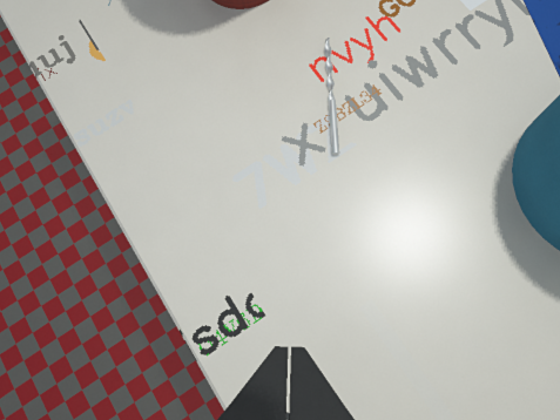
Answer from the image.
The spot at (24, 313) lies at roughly 1.200m from the camera.
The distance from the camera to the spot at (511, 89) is 0.214m.
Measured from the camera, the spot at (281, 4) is 0.242m away.
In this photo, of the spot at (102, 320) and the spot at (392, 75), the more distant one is the spot at (102, 320).
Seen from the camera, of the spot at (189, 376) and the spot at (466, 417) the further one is the spot at (189, 376).
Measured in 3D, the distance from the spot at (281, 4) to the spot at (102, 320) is 1.109m.
